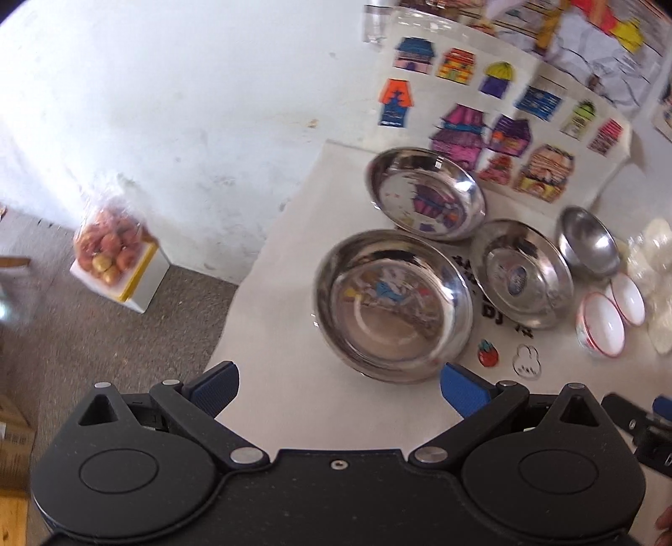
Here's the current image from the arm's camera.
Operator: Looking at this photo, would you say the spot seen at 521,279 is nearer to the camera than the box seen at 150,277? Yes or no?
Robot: Yes.
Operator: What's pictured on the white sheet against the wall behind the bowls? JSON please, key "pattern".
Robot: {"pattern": "colorful cartoon houses"}
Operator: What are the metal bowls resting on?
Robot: They're on a white or cream-covered table against a wall.
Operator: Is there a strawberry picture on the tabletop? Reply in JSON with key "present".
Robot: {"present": true}
